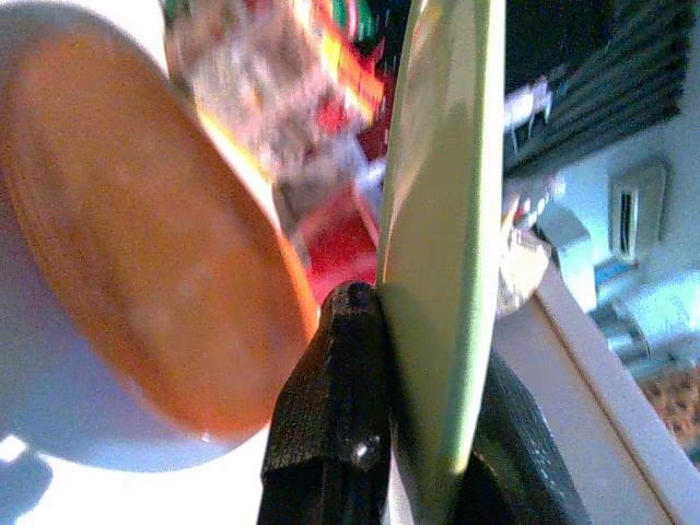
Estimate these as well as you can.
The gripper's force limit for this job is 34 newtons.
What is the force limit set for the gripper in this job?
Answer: 34 newtons
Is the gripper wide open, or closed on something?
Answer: Closed on something
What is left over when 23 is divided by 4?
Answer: 3
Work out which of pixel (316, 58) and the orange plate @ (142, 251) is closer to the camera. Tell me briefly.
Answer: I'd say the orange plate @ (142, 251).
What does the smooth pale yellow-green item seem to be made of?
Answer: Probably plastic
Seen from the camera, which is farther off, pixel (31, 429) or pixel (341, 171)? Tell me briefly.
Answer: Pixel (341, 171) is the more distant one.
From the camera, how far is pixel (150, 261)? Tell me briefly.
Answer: Roughly 19.9 cm.
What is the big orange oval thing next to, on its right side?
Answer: The orange oval thing is next to the black gripper.
